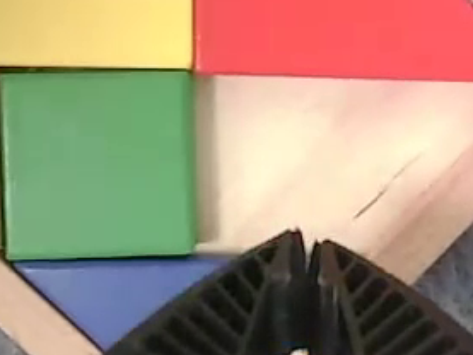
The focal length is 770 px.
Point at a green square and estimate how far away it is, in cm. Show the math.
Position in the image: (98, 144)
Endpoints: (2, 166), (193, 160)
Span in pixels = √((193 − 2)² + (166 − 160)²) = 191 px
True span ≈ 3.6 cm
Distance from the camera = focal length × true span ÷ span in pixels = 770 × 3.6 ÷ 191 = 14.5 cm
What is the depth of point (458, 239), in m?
0.170
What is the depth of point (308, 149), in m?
0.164
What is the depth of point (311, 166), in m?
0.165
